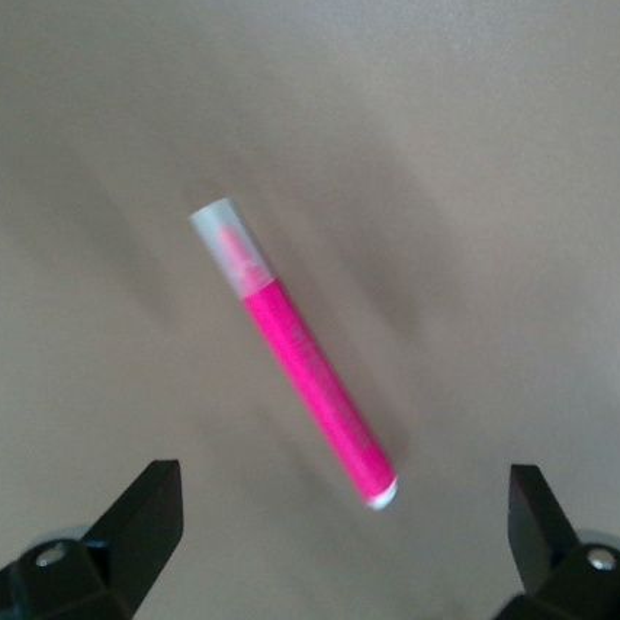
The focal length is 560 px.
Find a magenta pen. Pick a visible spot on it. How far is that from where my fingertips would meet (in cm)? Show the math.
Where the fingertips would meet: at (351, 478), depth ≈ 16.4 cm
Magenta pen: at (221, 228), depth ≈ 20.2 cm
Forward = object depth - fingertip depth = 20.2 - 16.4 = 3.8 cm
Right of the fingertips ≈ -4.9 cm
Down from the fingertips ≈ -7.6 cm
Total distance = sqrt(forward^2 + right^2 + down^2) = sqrt(3.8^2 + (-4.9)^2 + (-7.6)^2) = 9.8 cm
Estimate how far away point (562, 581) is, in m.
0.099
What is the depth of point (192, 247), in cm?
20.9
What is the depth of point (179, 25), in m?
0.191
